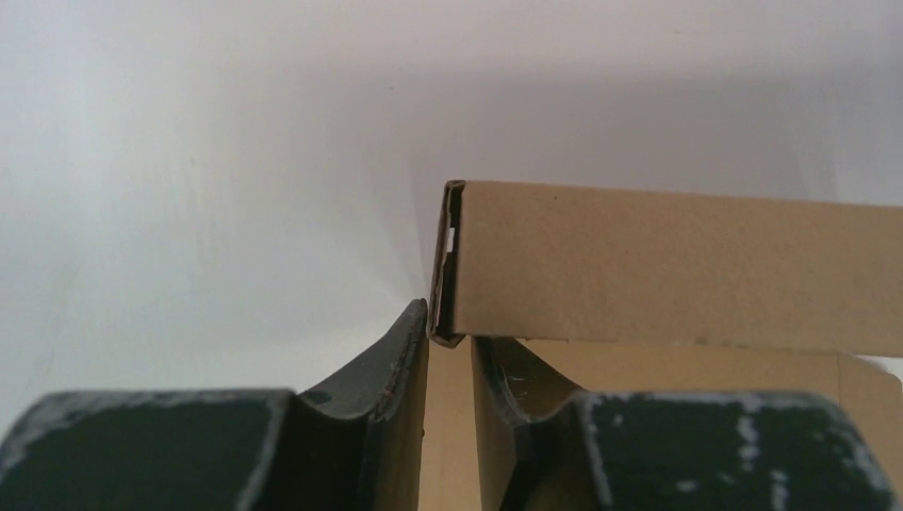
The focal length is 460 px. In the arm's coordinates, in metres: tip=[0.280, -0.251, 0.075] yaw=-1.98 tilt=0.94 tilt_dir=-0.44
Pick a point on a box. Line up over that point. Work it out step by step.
Box: at (738, 266)
Spot straight below the gripper: (442, 303)
Offset right in the image ~ 0.054 m
Offset up in the image ~ 0.013 m
Image right, in the arm's axes = (cos(yaw), sin(yaw)) = (cos(-1.98), sin(-1.98)) = (-0.398, -0.917)
Image up, in the arm's axes = (-sin(yaw), cos(yaw)) = (0.917, -0.398)
Move = offset right * image right + offset up * image up = 0.054 * (-0.398, -0.917) + 0.013 * (0.917, -0.398) = (-0.010, -0.055) m
Target = tip + move = (0.280, -0.251) + (-0.010, -0.055) = (0.270, -0.306) m
Length of the move = sqrt((-0.010)**2 + (-0.055)**2) = 0.056 m
Already lined up (within 0.02 m)? 0.056 >= 0.02, so no
